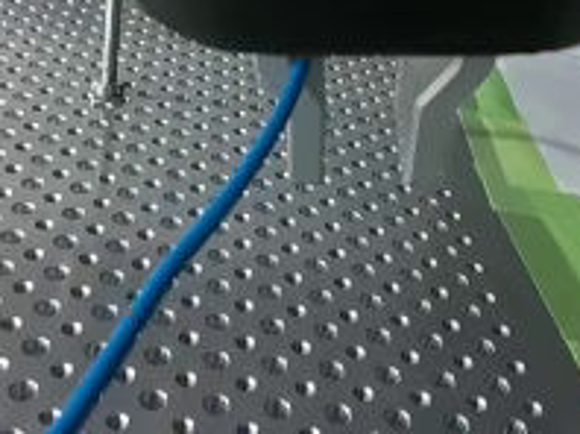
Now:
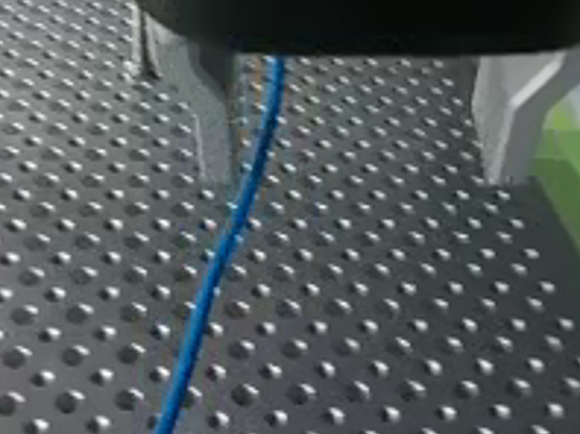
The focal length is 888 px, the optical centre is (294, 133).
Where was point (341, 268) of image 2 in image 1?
[280, 288]
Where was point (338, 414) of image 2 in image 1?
[252, 428]
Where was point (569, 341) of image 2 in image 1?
[519, 384]
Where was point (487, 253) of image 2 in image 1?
[441, 292]
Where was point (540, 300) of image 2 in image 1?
[493, 342]
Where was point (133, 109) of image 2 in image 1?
[89, 125]
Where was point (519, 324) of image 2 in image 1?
[468, 362]
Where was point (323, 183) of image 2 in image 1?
[276, 209]
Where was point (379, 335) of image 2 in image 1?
[311, 356]
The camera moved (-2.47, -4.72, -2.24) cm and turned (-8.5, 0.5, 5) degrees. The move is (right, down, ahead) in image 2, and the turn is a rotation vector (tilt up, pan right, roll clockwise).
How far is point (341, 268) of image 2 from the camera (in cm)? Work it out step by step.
Match in image 1: (280, 288)
Lens distortion: small
Corrected for the turn = (280, 288) rotated by (8.5, -0.5, -5) degrees = (280, 156)
Parallax in y = 156 - 268 = -112 px
Pixels from centre = 156 - 133 = 23 px
Depth = (focal length * move down - pixels from centre * move ahead) / parallax = (888 * (-4.72) - 23 * (-2.24)) / (-112) = (-4191.36 - (-51.52)) / (-112) = -4139.84 / (-112) = 37.0 cm
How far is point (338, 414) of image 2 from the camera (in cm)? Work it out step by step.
Match in image 1: (252, 428)
Lens distortion: small
Corrected for the turn = (252, 428) rotated by (8.5, -0.5, -5) degrees = (265, 291)
Parallax in y = 291 - 414 = -123 px
Pixels from centre = 291 - 133 = 158 px
Depth = (focal length * move down - pixels from centre * move ahead) / parallax = (888 * (-4.72) - 158 * (-2.24)) / (-123) = (-4191.36 - (-353.92)) / (-123) = -3837.44 / (-123) = 31.2 cm
